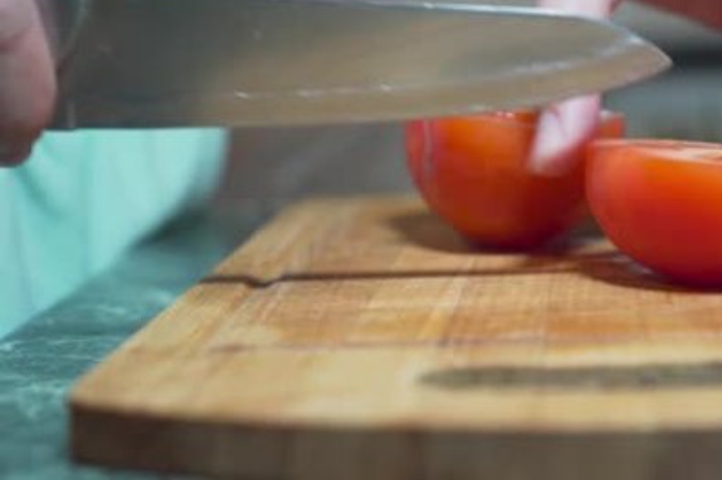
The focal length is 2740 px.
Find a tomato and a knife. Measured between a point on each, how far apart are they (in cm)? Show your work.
Tomato: at (710, 205), depth ≈ 70.0 cm
Knife: at (317, 59), depth ≈ 72.9 cm
Gap in the image plane ≈ 11.0 cm
Depth gap = 72.9 − 70.0 = 2.9 cm
Straight-line distance = √(gap in the image plane² + depth gap²) = √(11.0² + 2.9²) = 11.4 cm
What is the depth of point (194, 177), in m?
0.92
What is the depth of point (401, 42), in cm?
72.7
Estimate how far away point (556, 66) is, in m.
0.72
